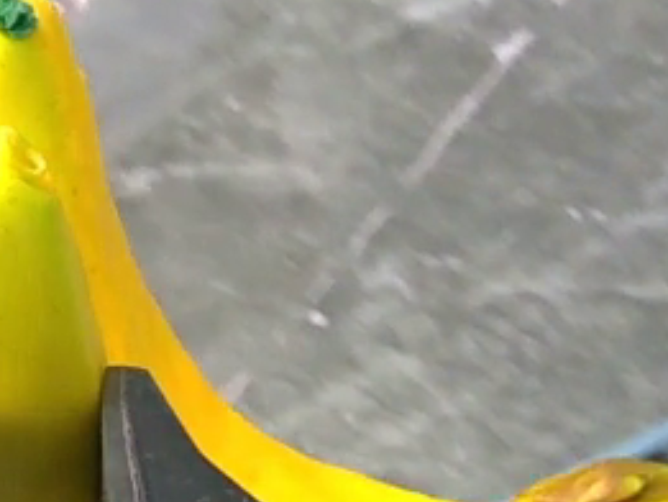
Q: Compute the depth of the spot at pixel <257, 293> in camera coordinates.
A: 53.5 cm.
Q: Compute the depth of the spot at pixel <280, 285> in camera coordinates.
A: 53.5 cm.
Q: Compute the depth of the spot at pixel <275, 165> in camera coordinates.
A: 56.2 cm.
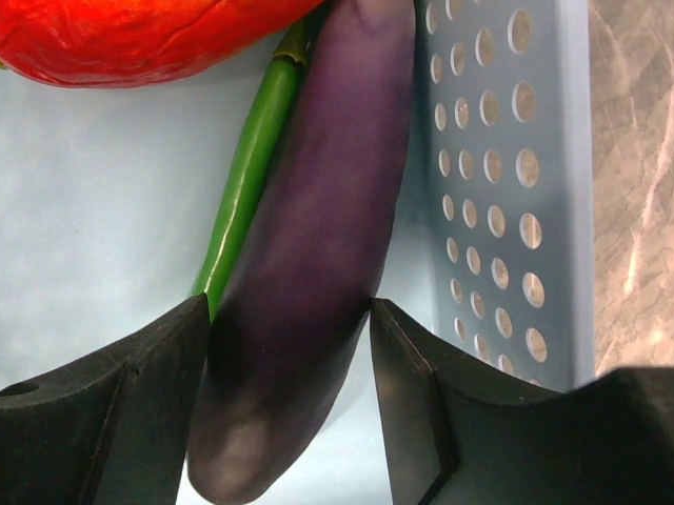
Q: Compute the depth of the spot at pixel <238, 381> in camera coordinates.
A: 13.1 cm.
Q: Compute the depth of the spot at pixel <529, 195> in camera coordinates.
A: 10.9 cm.
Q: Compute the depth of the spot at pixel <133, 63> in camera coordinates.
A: 11.2 cm.
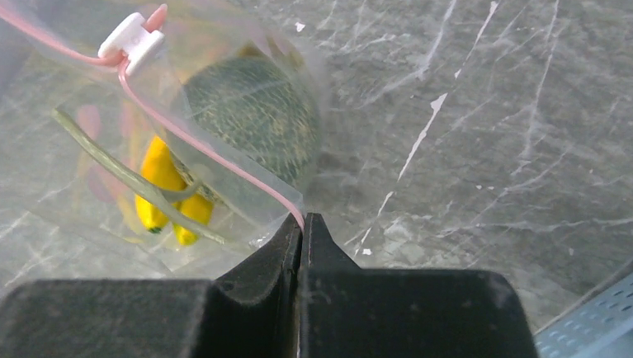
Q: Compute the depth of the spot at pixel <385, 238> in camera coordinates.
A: 34.3 cm.
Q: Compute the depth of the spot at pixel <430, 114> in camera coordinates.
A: 35.7 cm.
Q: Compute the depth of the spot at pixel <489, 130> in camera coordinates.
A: 34.2 cm.
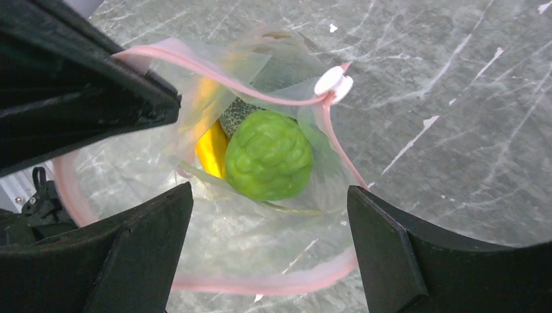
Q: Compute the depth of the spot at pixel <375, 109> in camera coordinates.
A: 36.3 cm.
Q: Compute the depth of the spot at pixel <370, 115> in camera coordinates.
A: 36.3 cm.
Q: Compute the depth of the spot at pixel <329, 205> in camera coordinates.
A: 35.7 cm.
